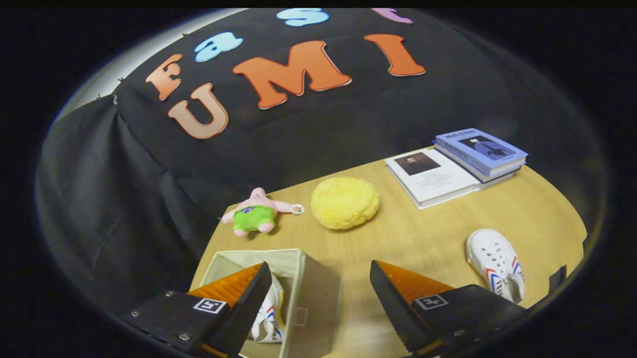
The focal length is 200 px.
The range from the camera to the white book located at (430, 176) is 46 centimeters.
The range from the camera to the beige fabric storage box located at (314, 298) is 21 centimeters.
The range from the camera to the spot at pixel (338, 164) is 81 centimeters.
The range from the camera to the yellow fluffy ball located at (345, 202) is 39 centimeters.
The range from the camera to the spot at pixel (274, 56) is 55 centimeters.
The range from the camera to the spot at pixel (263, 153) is 79 centimeters.
